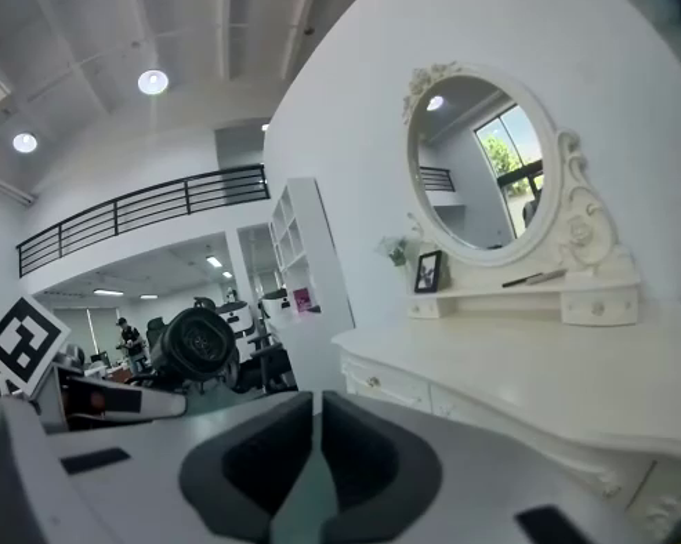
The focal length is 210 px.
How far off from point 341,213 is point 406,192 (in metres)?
0.69

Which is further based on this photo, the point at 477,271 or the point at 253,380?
the point at 253,380

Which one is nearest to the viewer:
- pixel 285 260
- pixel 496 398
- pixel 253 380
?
pixel 496 398

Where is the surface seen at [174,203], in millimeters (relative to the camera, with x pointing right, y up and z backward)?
(-3103, 1359, -3167)

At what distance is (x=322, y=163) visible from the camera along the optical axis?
1544 mm

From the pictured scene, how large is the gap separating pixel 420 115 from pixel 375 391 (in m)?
0.98

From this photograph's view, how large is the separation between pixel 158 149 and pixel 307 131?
4.12m

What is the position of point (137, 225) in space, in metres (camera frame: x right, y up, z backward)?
(-3.672, 0.919, -2.766)

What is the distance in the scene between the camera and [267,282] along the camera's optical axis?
4.20m

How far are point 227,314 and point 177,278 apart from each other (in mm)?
2662

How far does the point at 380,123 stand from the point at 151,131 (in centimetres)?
532.4

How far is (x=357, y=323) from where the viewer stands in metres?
1.65

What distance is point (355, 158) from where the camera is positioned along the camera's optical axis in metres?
1.13

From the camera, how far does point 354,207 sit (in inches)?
51.09

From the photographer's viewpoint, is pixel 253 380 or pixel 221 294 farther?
pixel 221 294

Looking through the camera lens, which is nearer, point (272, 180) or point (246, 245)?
point (272, 180)

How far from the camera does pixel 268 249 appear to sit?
13.534 feet

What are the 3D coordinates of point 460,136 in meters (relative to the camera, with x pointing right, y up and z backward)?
(0.405, 0.450, -0.591)

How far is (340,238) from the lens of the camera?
62.48 inches

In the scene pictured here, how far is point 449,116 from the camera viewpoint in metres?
0.59

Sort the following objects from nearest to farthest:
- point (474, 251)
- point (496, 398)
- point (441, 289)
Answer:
point (496, 398) < point (474, 251) < point (441, 289)

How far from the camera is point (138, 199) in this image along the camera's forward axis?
9.521ft

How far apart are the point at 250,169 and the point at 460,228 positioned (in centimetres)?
422.5
